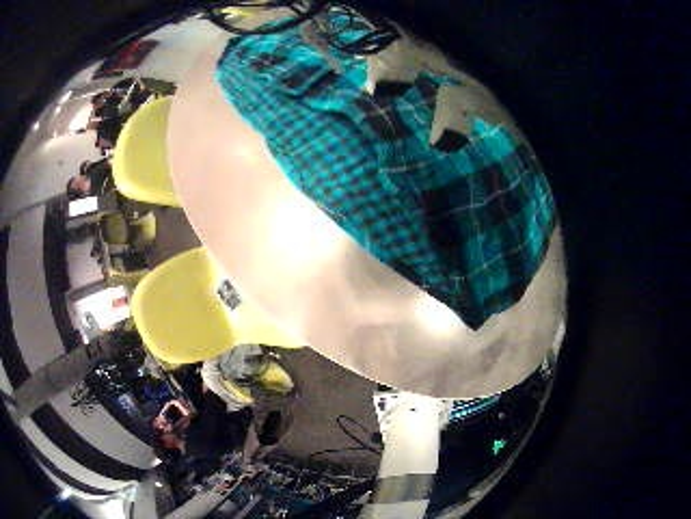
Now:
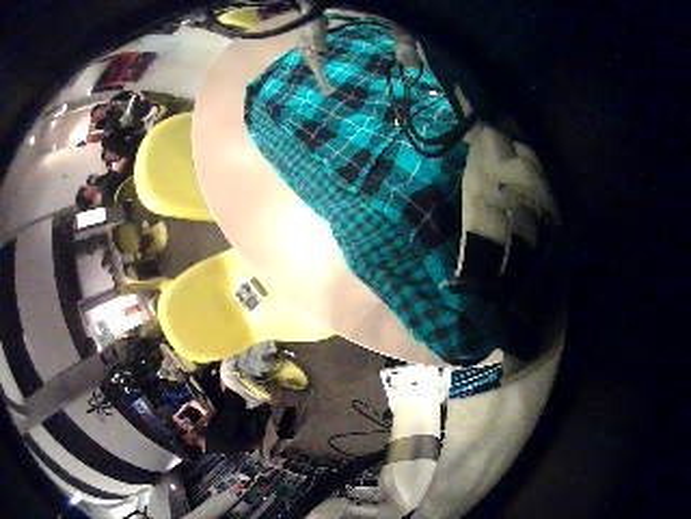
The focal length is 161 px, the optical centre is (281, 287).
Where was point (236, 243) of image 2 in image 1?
[199, 229]
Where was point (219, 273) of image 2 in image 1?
[198, 269]
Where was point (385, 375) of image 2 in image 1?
[377, 399]
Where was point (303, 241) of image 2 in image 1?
[276, 223]
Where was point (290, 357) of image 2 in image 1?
[275, 360]
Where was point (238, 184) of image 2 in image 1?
[205, 157]
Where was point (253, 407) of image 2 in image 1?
[235, 410]
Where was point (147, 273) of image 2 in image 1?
[134, 266]
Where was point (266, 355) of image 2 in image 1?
[250, 357]
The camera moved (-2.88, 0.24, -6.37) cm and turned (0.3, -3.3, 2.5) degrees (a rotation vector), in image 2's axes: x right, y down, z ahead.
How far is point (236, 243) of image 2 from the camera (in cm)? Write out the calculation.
In image 1: (199, 229)
Lens distortion: too large to triangulate
Depth by eye ≈ 28.2 cm
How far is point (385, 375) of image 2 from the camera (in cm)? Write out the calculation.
In image 1: (377, 399)
Lens distortion: too large to triangulate
Depth by eye ≈ 25.5 cm
